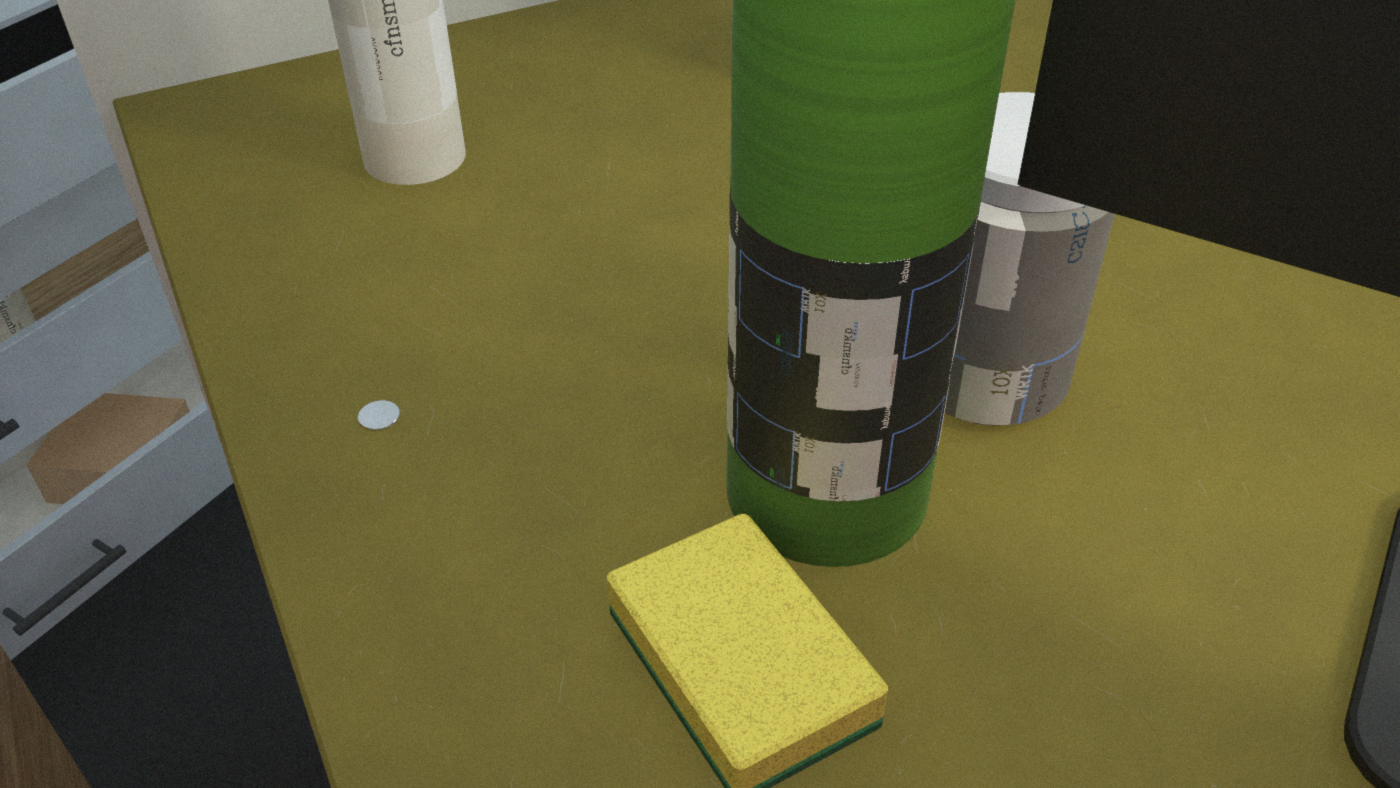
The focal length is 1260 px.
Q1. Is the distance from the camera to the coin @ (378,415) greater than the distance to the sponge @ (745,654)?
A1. Yes.

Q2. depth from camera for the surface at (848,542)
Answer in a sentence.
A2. The estimated depth of the surface at (848,542) from the camera is 20.0 in.

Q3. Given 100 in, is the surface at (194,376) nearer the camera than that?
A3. Yes.

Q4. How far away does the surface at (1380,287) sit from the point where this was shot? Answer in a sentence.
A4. The range from the camera to the surface at (1380,287) is 16.4 in.

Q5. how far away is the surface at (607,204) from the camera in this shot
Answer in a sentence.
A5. The scene depth at the surface at (607,204) is 28.1 in.

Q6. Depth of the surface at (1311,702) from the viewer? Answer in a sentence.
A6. From where the picture was taken, the surface at (1311,702) is about 18.5 in away.

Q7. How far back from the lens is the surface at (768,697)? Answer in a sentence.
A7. The distance between the lens and the surface at (768,697) is 17.5 in.

